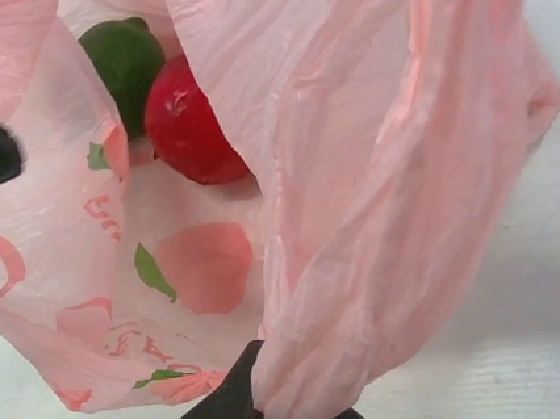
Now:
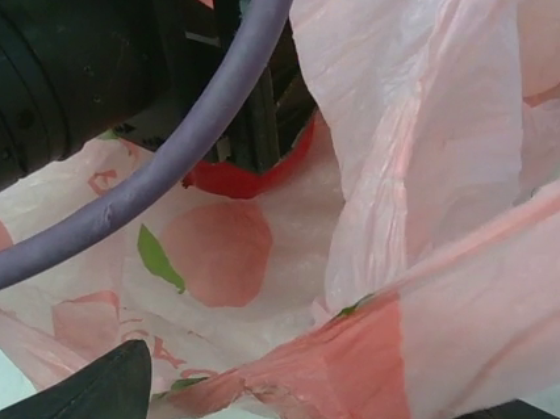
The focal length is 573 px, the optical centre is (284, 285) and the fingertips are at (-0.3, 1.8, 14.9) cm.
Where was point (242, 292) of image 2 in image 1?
[226, 300]
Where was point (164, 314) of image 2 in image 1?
[157, 319]
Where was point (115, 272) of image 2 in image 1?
[111, 283]
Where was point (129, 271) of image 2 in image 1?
[127, 283]
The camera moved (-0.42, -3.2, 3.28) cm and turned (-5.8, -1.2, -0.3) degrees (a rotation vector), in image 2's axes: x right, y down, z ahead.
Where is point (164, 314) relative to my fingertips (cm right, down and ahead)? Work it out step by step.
In image 1: (157, 319)
Lens distortion: small
Corrected for the turn = (157, 319) rotated by (5.8, 1.2, 0.3) degrees = (170, 260)
Shift in y = 260 − 314 = -54 px
Pixels from centre = 260 − 285 = -25 px
Depth = (focal length × move down − pixels from centre × move ahead) / shift = (573 × (-3.2) − (-25) × 3.28) / (-54) = (-1833.6 − (-82)) / (-54) = -1751.6 / (-54) = 32.4 cm
Right of the camera = (x − centre x) × depth / focal length = (164 − 284) × 32.4 / 573 = -6.8 cm
Down from the camera = (y − centre y) × depth / focal length = (314 − 285) × 32.4 / 573 = 1.6 cm
Offset = (right, down, depth) − fingertips = (-6.8, 1.6, 32.4) − (-0.3, 1.8, 14.9) = (-6.5, -0.2, 17.5) cm
Would the fingertips close on that exact spot? no
